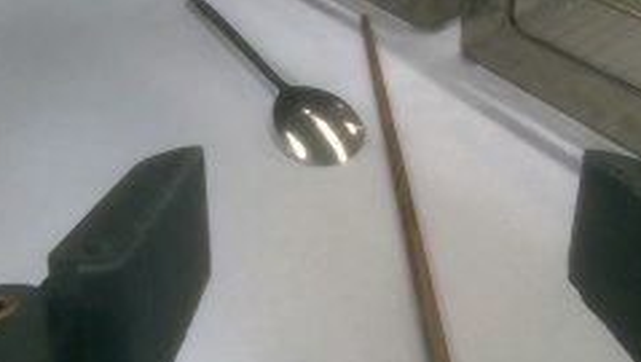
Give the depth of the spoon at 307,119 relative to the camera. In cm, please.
26.9 centimetres
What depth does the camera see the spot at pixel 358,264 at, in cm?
21.7 centimetres
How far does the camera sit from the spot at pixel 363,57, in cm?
30.8 centimetres
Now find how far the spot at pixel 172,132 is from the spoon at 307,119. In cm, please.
6.5 centimetres
